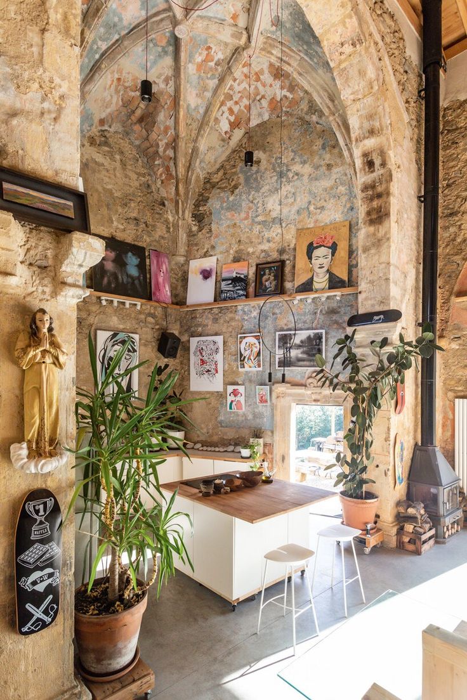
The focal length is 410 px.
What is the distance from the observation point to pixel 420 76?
554 centimetres

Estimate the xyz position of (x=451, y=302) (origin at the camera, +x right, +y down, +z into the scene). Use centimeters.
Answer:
(305, -66, 572)

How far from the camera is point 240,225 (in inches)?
266

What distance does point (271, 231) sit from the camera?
21.0ft

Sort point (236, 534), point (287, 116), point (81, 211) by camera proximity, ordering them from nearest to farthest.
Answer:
point (81, 211), point (236, 534), point (287, 116)

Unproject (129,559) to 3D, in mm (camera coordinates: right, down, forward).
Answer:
(-551, 1114, 2170)

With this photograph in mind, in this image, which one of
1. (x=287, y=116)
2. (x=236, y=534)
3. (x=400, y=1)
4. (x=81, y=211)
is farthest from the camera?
(x=287, y=116)

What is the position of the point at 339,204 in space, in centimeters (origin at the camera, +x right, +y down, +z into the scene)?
(149, -205, 576)

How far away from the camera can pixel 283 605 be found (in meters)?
3.37

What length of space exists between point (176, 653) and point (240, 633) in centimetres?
50

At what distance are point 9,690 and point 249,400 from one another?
4.82 m

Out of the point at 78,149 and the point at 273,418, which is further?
the point at 273,418

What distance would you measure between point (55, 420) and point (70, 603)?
3.19ft

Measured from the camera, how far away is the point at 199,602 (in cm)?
351

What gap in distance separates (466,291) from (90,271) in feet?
17.4

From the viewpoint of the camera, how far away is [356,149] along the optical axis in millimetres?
4977

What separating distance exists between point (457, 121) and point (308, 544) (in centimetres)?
597

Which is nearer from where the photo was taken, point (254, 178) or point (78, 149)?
point (78, 149)

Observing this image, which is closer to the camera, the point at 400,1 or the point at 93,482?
the point at 93,482

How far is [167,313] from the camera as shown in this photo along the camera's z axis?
716cm

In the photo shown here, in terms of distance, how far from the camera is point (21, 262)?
6.59 feet

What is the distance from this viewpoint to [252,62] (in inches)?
234

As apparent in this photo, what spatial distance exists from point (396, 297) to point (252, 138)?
12.6ft
